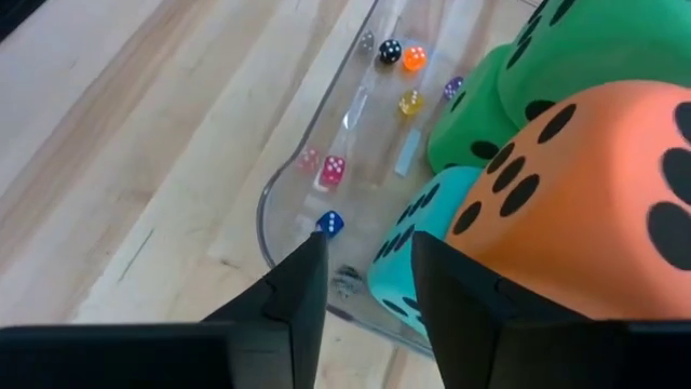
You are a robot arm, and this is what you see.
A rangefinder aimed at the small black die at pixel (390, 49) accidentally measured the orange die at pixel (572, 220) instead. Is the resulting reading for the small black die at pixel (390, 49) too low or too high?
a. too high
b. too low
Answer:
b
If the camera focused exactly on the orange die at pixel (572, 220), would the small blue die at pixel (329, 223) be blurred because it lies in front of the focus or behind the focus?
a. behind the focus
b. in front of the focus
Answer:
a
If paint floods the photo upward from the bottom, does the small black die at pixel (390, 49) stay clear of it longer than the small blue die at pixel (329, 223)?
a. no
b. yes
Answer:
b
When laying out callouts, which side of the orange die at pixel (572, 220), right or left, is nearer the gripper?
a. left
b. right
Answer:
a
